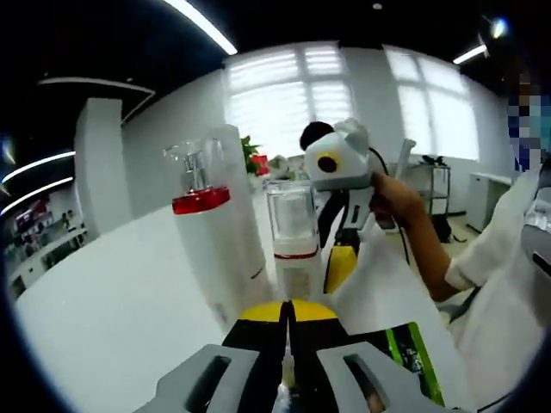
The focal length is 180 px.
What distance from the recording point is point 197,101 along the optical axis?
6.970ft

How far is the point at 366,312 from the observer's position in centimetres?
14.6

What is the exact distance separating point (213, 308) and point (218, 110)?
2.711 meters

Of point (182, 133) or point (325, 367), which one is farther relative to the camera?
point (182, 133)

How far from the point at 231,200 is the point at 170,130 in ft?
10.255

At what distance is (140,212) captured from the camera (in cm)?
284.4

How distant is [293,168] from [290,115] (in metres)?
1.413

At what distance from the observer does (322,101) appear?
6.577 feet

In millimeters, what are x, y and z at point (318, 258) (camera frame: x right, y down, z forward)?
(24, 29, 124)

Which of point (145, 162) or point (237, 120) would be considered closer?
point (237, 120)

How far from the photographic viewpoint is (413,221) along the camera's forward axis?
217mm

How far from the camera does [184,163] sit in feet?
0.351

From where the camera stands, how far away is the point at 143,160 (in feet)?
8.194

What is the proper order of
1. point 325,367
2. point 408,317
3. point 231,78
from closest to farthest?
point 325,367, point 408,317, point 231,78

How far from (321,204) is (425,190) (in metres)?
2.565

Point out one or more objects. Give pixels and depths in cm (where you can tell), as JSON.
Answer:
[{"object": "tall white squeeze tube", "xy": [243, 202], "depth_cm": 16.4}, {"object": "white table", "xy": [95, 318]}]

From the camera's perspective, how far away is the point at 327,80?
189.6 cm

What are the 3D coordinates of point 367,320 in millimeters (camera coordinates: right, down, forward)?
(76, 95, 136)
